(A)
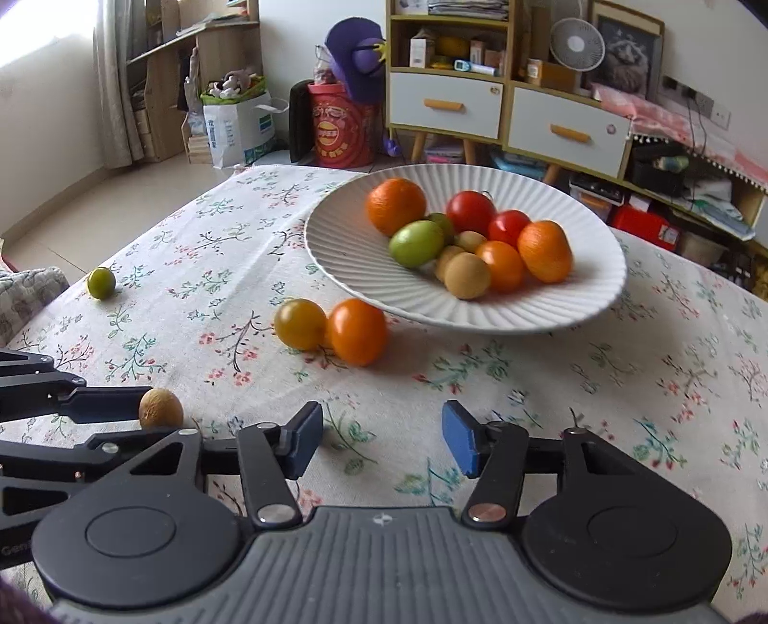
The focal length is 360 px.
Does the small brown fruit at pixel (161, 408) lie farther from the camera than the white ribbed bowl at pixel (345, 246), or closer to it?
Closer.
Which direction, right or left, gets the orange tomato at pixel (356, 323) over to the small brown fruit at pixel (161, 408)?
Left.
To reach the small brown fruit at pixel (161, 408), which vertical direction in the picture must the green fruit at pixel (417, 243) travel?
Down.
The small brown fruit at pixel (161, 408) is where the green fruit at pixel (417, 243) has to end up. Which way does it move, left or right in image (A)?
Left.
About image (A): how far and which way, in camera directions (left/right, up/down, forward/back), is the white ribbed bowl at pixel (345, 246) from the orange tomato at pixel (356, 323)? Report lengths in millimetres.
10 mm to the left; 49 mm up; 43 mm forward.
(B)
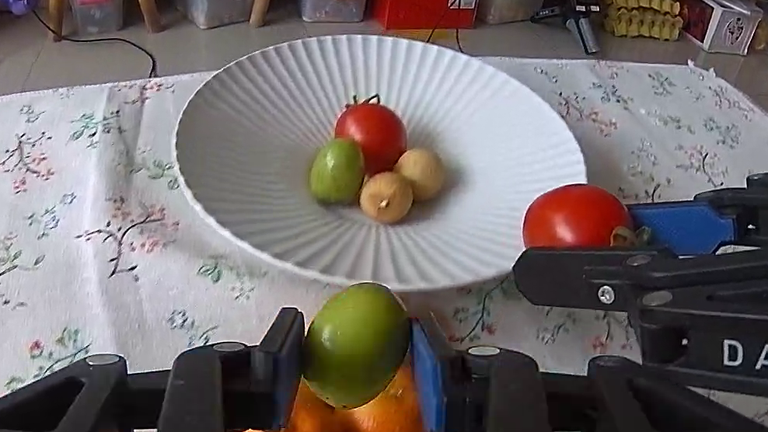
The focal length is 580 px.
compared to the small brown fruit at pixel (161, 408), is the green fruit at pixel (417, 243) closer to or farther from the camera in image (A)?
Farther.
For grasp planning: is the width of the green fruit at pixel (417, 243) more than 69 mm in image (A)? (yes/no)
No.
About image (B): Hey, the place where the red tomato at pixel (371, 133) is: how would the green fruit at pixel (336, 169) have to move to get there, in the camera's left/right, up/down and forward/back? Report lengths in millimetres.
18 mm to the right; 19 mm up; 20 mm forward.
